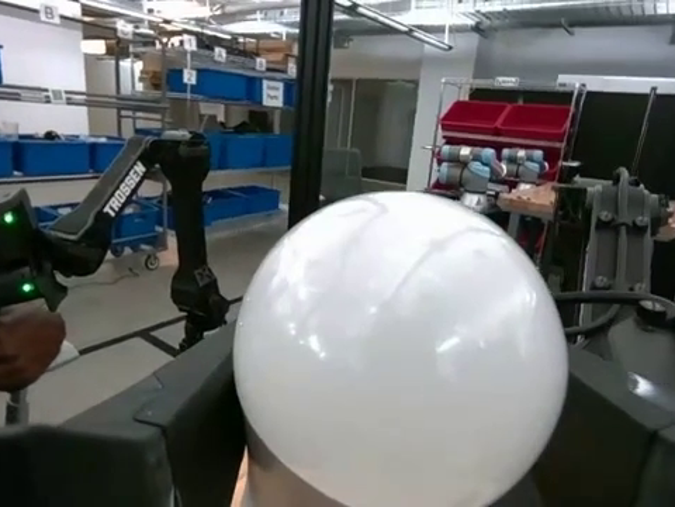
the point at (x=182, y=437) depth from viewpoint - 61 mm
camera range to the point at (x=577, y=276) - 433 mm
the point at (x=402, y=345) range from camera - 69 mm
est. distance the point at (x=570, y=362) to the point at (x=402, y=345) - 33 mm
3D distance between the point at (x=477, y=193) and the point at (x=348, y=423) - 2485 mm
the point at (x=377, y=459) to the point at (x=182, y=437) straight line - 29 mm
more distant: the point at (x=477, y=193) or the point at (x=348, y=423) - the point at (x=477, y=193)
